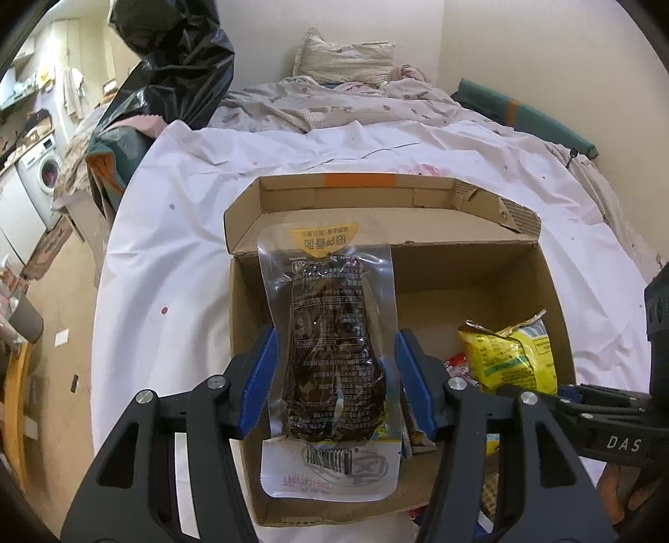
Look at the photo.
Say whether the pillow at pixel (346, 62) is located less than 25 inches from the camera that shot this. no
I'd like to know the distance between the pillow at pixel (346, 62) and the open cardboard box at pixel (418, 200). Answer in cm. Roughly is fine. about 126 centimeters
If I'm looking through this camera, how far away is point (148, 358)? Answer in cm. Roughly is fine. about 23 centimeters
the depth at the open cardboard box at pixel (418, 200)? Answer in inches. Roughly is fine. about 14 inches
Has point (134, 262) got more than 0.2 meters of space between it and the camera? yes
